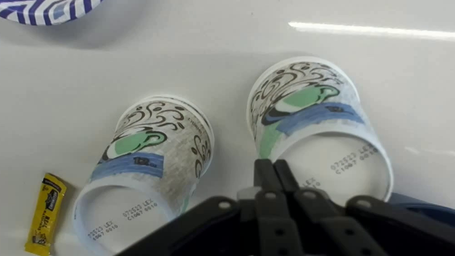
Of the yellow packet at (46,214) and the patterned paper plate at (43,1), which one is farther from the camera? yellow packet
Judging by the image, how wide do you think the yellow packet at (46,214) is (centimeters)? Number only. 2.6
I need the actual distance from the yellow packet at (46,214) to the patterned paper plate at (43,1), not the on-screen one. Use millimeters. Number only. 216
